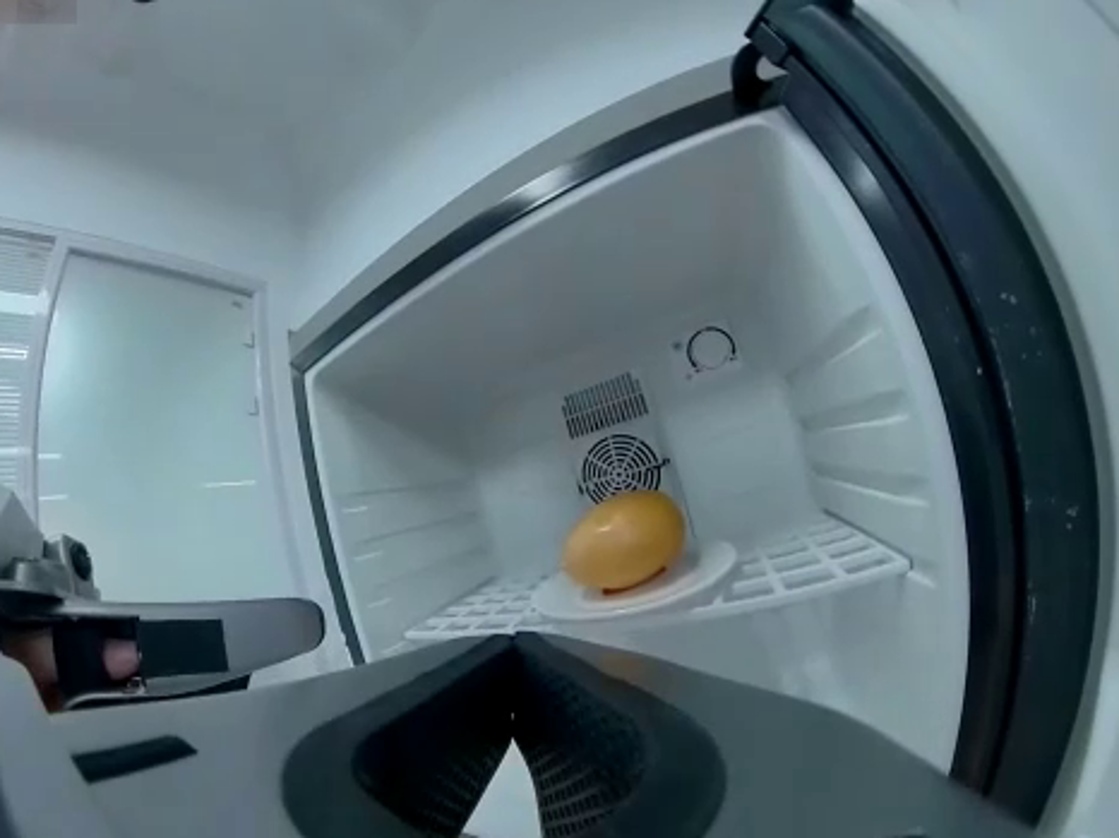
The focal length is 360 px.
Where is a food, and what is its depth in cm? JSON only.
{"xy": [627, 539], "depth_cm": 22.9}
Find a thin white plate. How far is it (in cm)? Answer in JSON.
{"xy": [596, 603], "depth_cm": 23.5}
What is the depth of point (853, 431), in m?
0.173
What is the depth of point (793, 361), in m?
0.243
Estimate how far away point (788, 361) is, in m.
0.255
